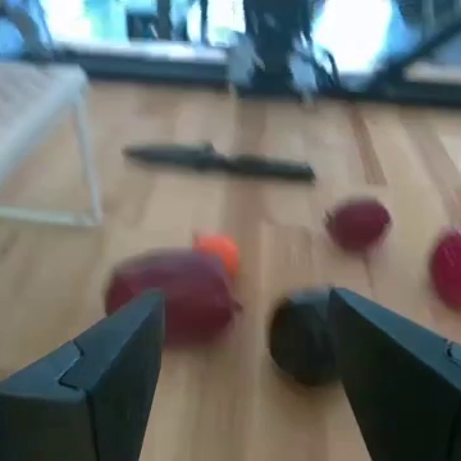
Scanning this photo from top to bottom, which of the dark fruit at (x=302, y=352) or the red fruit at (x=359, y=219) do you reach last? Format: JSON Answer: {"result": "the dark fruit"}
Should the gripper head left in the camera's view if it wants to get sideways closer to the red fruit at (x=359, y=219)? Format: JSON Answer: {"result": "no"}
